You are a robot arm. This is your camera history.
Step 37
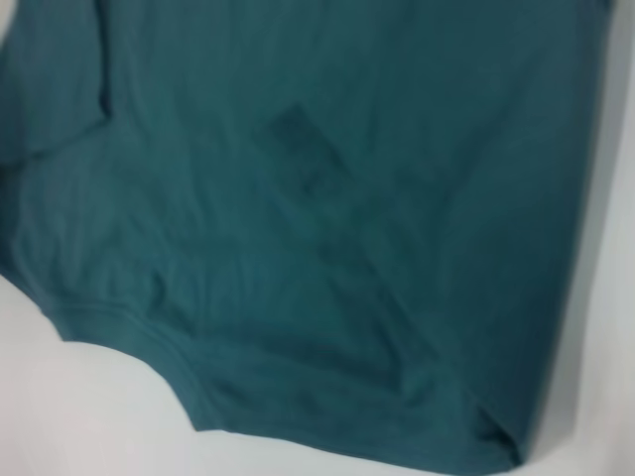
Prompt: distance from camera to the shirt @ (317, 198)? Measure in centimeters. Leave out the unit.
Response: 29.6

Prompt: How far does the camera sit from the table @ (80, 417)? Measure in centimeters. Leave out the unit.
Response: 39.6

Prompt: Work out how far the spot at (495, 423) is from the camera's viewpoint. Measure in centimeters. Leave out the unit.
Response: 23.8

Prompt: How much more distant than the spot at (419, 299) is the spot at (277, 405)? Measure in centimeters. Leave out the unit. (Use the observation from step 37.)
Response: 4.0

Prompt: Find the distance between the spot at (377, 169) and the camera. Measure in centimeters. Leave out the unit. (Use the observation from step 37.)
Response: 27.8

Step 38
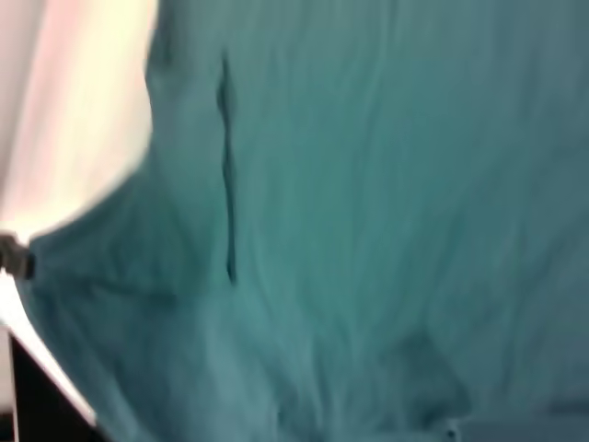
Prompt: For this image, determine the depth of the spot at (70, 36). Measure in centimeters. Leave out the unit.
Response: 70.3

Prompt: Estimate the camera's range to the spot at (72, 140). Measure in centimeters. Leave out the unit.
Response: 65.3

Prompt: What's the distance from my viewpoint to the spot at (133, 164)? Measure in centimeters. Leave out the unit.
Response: 54.0

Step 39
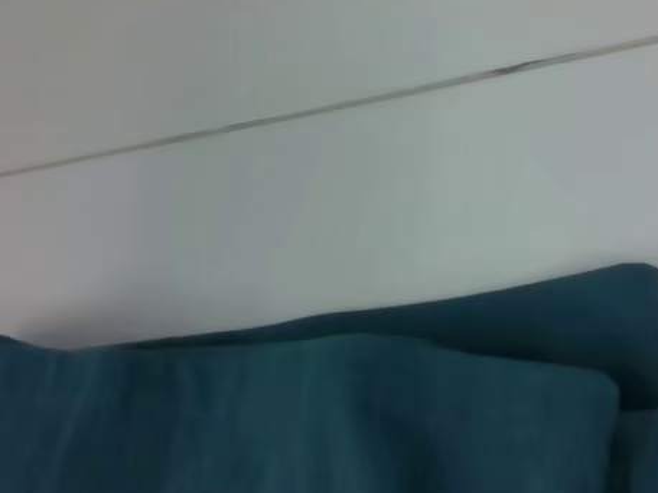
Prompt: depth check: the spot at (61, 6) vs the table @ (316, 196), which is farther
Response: spot at (61, 6)

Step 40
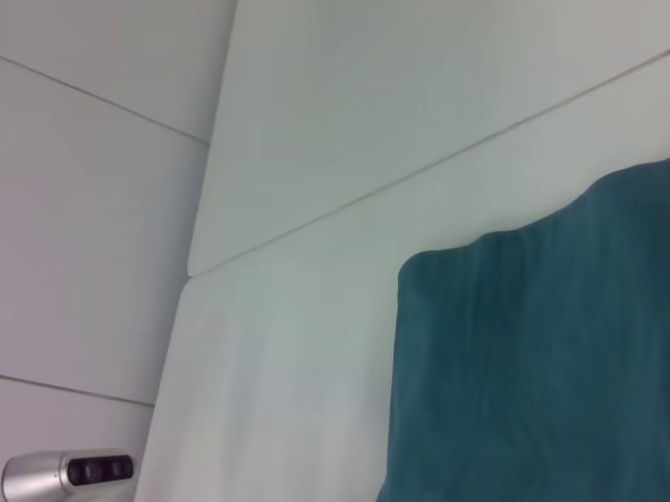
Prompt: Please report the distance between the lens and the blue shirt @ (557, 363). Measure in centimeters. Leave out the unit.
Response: 37.8

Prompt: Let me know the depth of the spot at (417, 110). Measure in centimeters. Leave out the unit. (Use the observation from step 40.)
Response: 57.3

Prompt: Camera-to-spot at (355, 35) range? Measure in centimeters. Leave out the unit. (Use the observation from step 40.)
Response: 71.6

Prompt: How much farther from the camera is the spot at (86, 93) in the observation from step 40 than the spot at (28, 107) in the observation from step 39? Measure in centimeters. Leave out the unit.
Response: 51.6

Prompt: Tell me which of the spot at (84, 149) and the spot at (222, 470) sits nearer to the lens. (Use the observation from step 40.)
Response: spot at (222, 470)

